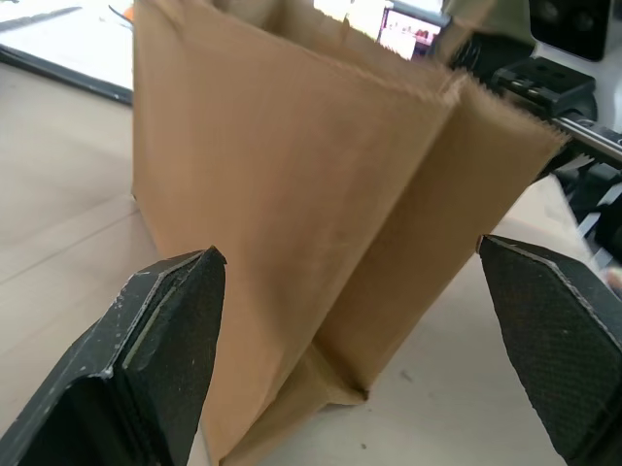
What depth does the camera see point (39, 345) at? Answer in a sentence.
In this image, the depth of point (39, 345) is roughly 6.7 in.
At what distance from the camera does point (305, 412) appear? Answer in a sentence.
From the lens, point (305, 412) is about 6.4 in away.
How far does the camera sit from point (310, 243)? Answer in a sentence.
The depth of point (310, 243) is 3.8 in.
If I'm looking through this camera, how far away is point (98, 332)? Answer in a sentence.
As far as I can tell, point (98, 332) is 2.4 in from the camera.
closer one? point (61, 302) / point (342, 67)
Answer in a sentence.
Of point (61, 302) and point (342, 67), nearest the camera position is point (342, 67).
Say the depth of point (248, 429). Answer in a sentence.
In this image, the depth of point (248, 429) is roughly 5.4 in.
